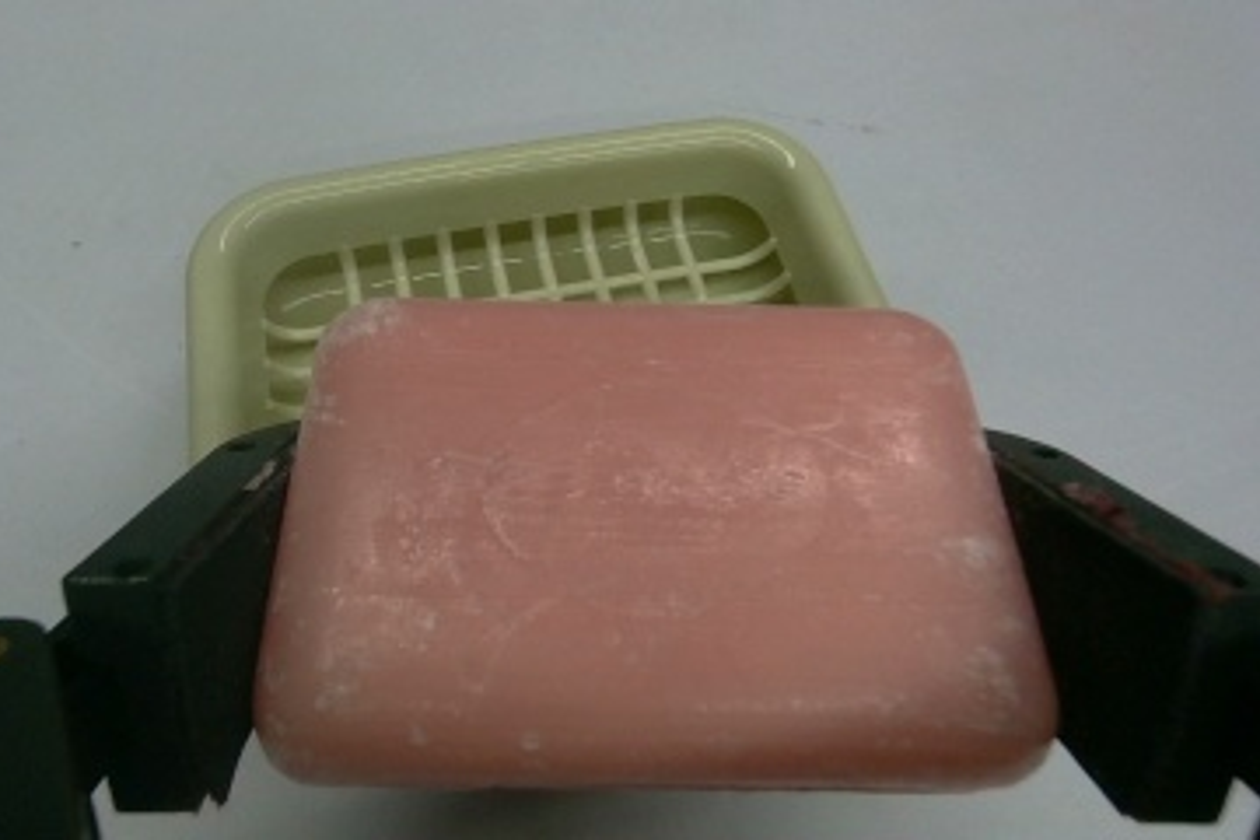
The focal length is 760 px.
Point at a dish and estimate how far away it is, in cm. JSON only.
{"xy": [512, 194], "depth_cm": 15.0}
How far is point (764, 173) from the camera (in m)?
0.151
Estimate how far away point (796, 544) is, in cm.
6.6
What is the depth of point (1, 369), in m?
0.161
